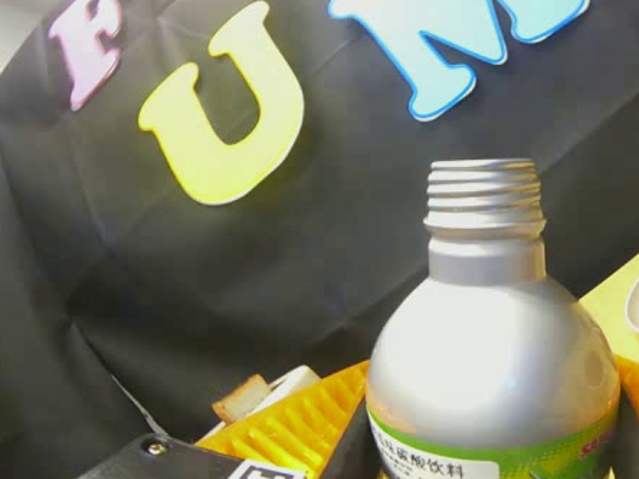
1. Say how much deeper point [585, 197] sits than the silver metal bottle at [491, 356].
474 millimetres
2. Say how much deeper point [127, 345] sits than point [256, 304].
133 millimetres
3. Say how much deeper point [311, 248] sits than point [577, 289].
140 millimetres
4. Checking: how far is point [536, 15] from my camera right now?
568 millimetres
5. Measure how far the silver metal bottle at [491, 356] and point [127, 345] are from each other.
949 millimetres
